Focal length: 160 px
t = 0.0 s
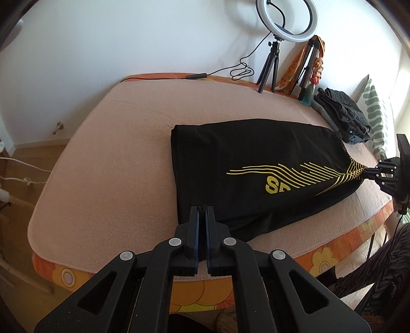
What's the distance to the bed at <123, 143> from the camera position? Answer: 8.6in
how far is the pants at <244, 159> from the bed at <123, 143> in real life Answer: 7.0in
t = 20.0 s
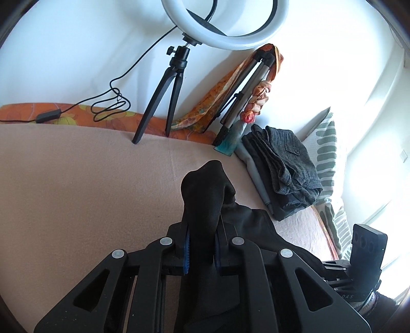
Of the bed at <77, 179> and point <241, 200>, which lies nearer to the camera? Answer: the bed at <77, 179>
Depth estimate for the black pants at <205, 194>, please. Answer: 4.3in
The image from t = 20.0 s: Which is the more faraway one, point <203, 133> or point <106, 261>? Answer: point <203, 133>
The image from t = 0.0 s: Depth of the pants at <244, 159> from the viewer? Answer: 7.8in
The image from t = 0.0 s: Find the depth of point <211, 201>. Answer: 6.4in
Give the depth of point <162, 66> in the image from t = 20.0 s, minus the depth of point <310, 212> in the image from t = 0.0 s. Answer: 4.4in
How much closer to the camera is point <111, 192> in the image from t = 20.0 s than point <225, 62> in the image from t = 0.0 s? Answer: 10.5in
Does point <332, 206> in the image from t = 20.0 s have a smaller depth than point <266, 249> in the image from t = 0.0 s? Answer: no
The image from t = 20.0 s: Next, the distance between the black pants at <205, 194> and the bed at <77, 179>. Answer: 7.6in
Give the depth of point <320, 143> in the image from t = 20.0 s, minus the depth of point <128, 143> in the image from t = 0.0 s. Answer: 14.3in
